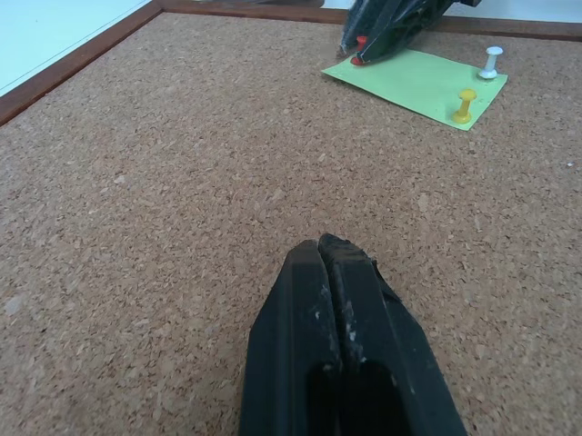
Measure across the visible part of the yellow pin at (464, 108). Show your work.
Real size ≈ 1.4 cm
Edges: (459, 122), (471, 89)
Size in the image = √((471 - 459)² + (122 - 89)²) = 35 px
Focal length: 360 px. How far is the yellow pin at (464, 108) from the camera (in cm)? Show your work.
Depth = focal length · real size / size in the image = 360 · 1.4 / 35 = 14.4 cm
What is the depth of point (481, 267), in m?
0.103
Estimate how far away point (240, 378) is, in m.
0.088
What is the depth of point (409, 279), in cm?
10.2
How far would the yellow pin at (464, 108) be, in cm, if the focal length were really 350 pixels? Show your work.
Depth = focal length · real size / size in the image = 350 · 1.4 / 35 = 14.0 cm
